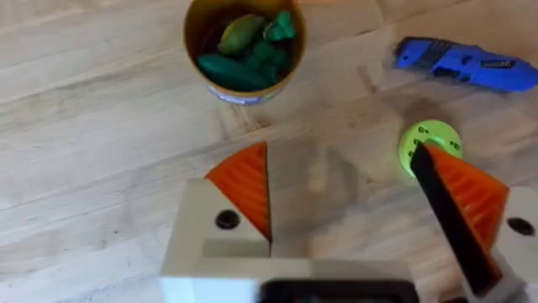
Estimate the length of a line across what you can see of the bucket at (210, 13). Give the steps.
Real span ≈ 13.9 cm
Opposite edges: (187, 52), (303, 52)
Span in pixels = 303 − 187 = 116 px
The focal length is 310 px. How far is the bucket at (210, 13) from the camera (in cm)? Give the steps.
Depth = focal length × real span ÷ span in pixels = 310 × 13.9 ÷ 116 = 37.1 cm
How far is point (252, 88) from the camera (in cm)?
38.4
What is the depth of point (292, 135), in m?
0.450
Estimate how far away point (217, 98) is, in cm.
43.9
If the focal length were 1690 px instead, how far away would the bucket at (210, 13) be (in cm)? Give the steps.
Depth = focal length × real span ÷ span in pixels = 1690 × 13.9 ÷ 116 = 202.5 cm
